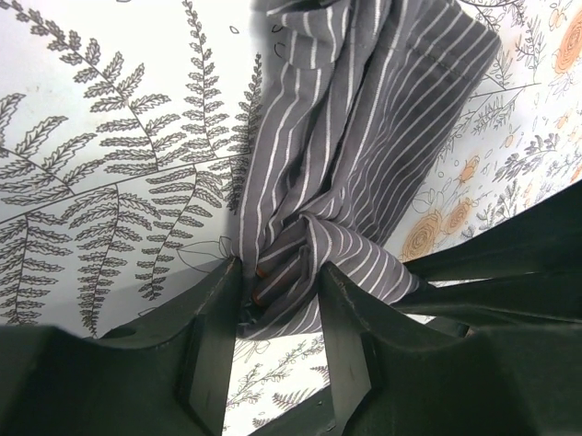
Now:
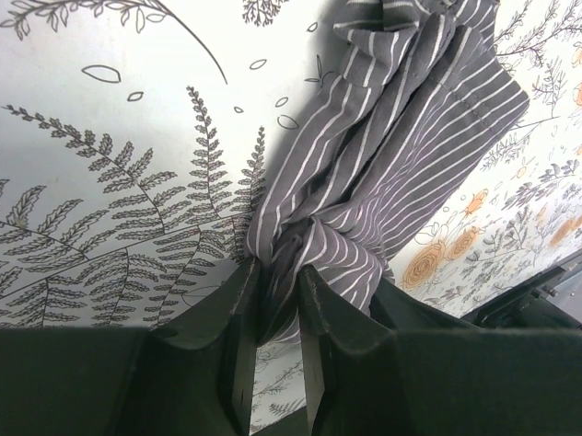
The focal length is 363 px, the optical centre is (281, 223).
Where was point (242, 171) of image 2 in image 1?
[239, 104]
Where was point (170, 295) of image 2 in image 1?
[165, 249]
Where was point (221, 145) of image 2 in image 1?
[217, 70]
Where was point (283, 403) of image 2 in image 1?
[286, 393]
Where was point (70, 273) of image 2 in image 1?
[53, 210]
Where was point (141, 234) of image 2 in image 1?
[132, 168]
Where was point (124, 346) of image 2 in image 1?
on the gripper
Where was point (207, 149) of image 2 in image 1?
[202, 72]
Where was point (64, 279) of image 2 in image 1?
[47, 216]
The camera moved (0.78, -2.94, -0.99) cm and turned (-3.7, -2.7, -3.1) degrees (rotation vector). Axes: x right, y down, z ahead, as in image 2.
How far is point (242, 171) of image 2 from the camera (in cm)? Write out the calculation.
In image 1: (239, 104)
Lens distortion: small
Corrected for the turn = (239, 104) rotated by (3.7, 2.7, 3.1) degrees = (263, 76)
Parallax in y = 76 − 171 = -95 px
Pixels from centre = 76 − 223 = -147 px
Depth = (focal length × move down − pixels from centre × move ahead) / parallax = (363 × (-2.94) − (-147) × (-0.99)) / (-95) = (-1067.22 − 145.53) / (-95) = -1212.75 / (-95) = 12.8 cm
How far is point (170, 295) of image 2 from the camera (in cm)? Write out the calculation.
In image 1: (165, 249)
Lens distortion: small
Corrected for the turn = (165, 249) rotated by (3.7, 2.7, 3.1) degrees = (183, 220)
Parallax in y = 220 − 295 = -75 px
Pixels from centre = 220 − 223 = -3 px
Depth = (focal length × move down − pixels from centre × move ahead) / parallax = (363 × (-2.94) − (-3) × (-0.99)) / (-75) = (-1067.22 − 2.97) / (-75) = -1070.19 / (-75) = 14.3 cm
